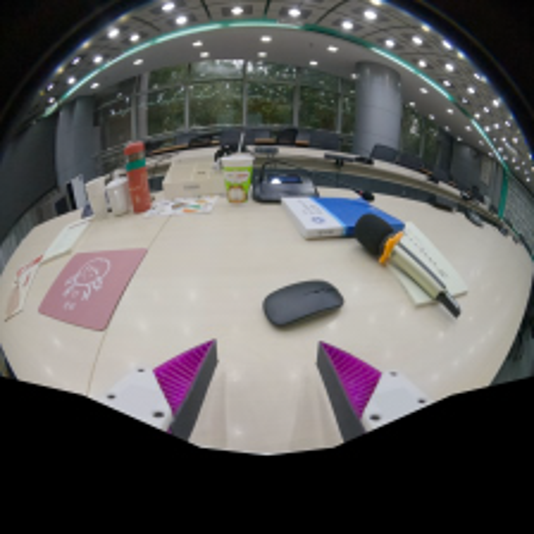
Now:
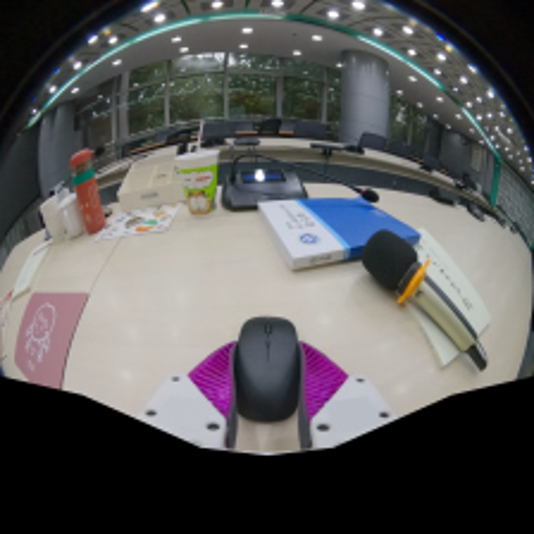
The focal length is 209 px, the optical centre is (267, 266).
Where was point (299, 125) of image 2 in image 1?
[314, 135]
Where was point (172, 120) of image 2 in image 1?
[190, 124]
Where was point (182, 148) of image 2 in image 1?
[220, 151]
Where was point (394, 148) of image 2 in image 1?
[405, 161]
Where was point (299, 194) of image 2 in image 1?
[312, 194]
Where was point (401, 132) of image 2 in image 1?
[414, 144]
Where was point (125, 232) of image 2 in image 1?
[173, 212]
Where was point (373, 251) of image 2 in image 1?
[360, 226]
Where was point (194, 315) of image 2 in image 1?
[240, 259]
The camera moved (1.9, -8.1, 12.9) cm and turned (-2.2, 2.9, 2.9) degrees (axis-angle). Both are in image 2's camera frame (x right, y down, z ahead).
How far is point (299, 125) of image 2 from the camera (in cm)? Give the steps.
Same point in image 1: (314, 135)
Lens distortion: too large to triangulate
Estimated depth ≈ 248.1 cm
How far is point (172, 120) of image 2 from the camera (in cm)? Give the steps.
Same point in image 1: (190, 124)
Lens distortion: too large to triangulate
Estimated depth ≈ 347.8 cm
